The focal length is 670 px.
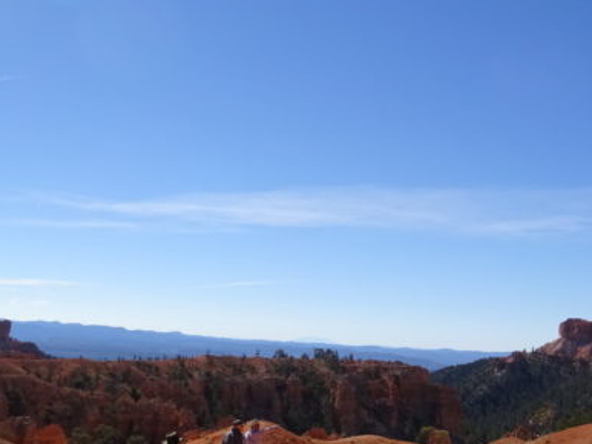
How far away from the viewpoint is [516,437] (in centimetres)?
6557

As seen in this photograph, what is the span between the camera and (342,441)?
33012 mm

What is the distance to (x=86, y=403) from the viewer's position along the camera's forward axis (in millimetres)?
76510

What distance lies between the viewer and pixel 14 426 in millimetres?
70179

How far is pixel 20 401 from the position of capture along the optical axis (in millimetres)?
76418
